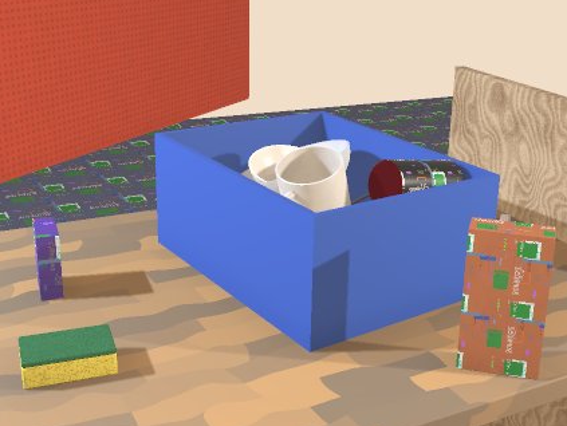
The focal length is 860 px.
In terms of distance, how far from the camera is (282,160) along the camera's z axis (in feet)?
3.64

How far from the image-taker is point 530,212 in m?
1.50

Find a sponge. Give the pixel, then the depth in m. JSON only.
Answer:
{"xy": [67, 355], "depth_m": 0.939}

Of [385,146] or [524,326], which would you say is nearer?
[524,326]

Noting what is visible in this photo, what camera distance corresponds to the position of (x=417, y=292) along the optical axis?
1082 millimetres

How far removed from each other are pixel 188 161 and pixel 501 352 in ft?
1.64

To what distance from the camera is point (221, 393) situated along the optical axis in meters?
0.93

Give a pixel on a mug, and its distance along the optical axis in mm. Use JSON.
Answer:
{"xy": [314, 170], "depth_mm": 1143}

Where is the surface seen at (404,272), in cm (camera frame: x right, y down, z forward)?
(15.0, 7.4, 105.7)

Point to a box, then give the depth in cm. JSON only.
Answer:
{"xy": [506, 296], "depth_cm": 92.6}

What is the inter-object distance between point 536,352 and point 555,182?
0.57m

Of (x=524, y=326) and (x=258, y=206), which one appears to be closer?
(x=524, y=326)

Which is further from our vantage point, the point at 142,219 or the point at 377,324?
the point at 142,219

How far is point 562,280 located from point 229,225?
48.2 centimetres

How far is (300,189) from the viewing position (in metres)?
1.06

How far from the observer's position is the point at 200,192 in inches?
46.13

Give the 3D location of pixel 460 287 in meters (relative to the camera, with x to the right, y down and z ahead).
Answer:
(0.236, 0.100, 1.126)

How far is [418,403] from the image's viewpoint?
2.968 feet

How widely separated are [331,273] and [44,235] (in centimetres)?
37.3

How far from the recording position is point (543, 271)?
35.55 inches
